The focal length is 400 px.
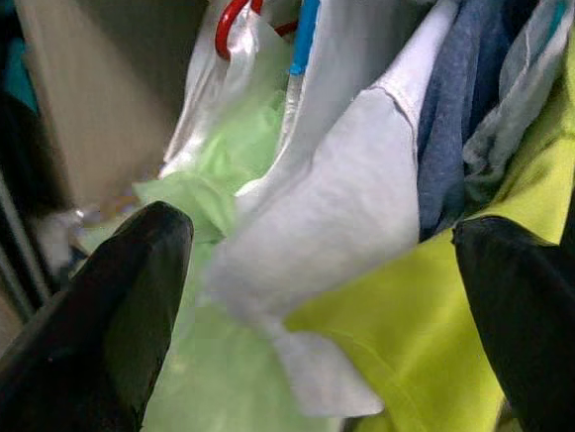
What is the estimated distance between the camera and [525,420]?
0.075m

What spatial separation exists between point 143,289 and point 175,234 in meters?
0.020

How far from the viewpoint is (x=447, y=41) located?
0.570ft

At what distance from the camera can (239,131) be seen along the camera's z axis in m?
0.274

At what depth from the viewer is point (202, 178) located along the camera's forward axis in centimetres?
29.6

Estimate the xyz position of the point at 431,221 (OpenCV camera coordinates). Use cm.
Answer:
(6.8, 0.3, 18.9)

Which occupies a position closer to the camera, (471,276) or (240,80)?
(471,276)

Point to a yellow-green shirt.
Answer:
[447, 311]

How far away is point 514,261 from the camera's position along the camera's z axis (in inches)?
3.01

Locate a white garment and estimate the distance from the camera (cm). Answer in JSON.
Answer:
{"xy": [320, 242], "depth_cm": 19.9}

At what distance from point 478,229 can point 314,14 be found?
0.507 ft

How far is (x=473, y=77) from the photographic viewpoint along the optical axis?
0.593 feet

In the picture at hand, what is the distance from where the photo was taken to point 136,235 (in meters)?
0.077

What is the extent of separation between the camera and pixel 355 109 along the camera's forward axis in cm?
17.0

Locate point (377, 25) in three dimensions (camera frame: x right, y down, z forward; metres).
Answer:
(0.050, -0.106, 0.219)

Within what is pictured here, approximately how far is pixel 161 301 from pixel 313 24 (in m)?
0.173

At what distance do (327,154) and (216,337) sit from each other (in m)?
0.184

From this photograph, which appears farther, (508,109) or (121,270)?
(508,109)

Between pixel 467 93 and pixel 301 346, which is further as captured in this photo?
pixel 301 346
